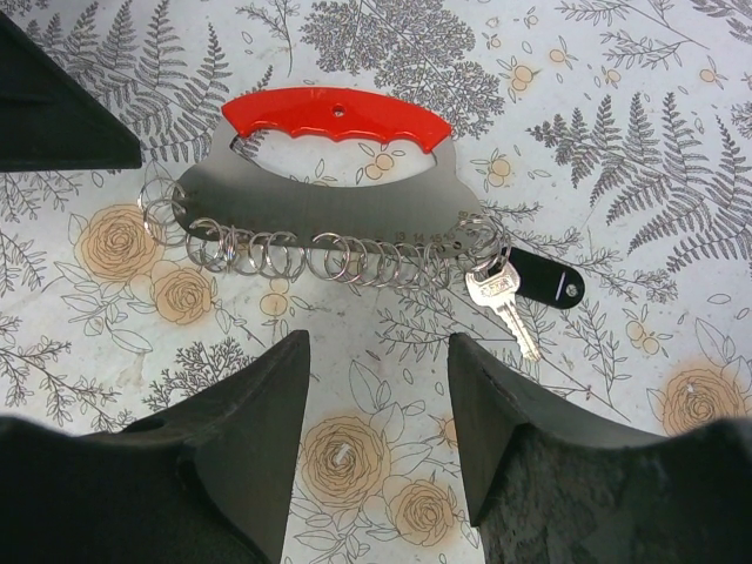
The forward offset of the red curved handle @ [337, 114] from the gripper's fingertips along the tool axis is 14 cm.
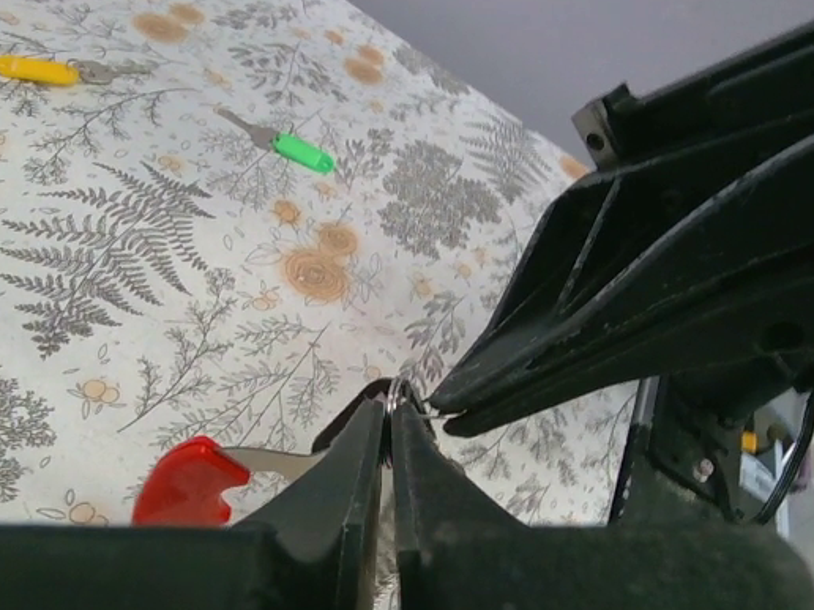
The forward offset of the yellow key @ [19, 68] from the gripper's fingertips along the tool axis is 30 cm.
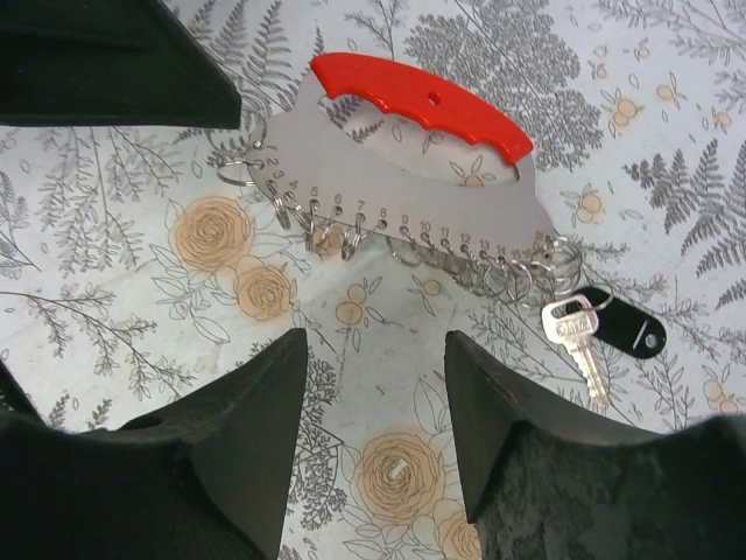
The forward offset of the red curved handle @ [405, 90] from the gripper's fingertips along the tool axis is 12 cm.
